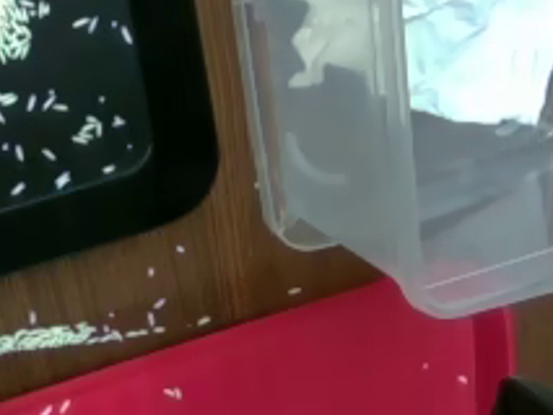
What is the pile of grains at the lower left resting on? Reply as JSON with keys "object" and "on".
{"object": "pile of grains", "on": "wooden surface"}
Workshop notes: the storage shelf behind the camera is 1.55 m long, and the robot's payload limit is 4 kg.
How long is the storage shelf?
The storage shelf is 1.55 m long.
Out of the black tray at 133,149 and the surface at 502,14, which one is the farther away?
surface at 502,14
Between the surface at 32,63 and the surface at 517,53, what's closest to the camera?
surface at 32,63
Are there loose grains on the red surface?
Yes, a few grains.
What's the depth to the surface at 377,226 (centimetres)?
31.5
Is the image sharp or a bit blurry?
The image is a bit blurry and low in resolution.
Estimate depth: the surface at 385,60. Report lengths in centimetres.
29.1
